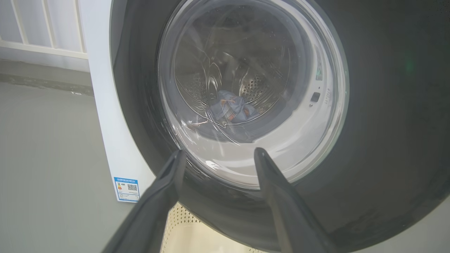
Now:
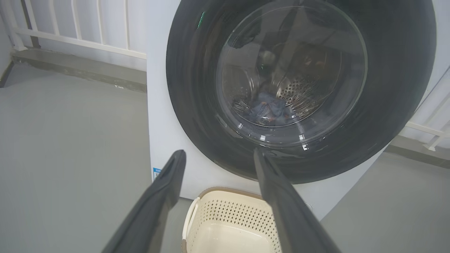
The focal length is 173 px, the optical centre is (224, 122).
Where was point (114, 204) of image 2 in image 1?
[75, 221]
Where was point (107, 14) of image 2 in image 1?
[55, 15]
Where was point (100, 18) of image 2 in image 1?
[48, 19]
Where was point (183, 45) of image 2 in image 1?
[126, 46]
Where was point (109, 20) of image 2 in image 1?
[58, 21]
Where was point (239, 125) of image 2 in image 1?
[200, 124]
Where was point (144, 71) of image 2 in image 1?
hidden
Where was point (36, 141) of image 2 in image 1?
out of view
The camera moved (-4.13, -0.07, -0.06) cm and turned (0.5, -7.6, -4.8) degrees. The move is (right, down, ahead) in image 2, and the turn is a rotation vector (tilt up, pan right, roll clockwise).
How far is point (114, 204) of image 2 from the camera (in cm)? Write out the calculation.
In image 1: (75, 221)
Lens distortion: too large to triangulate
Estimated depth ≈ 52.2 cm
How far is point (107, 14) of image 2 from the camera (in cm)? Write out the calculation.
In image 1: (55, 15)
Lens distortion: too large to triangulate
Estimated depth ≈ 92.5 cm
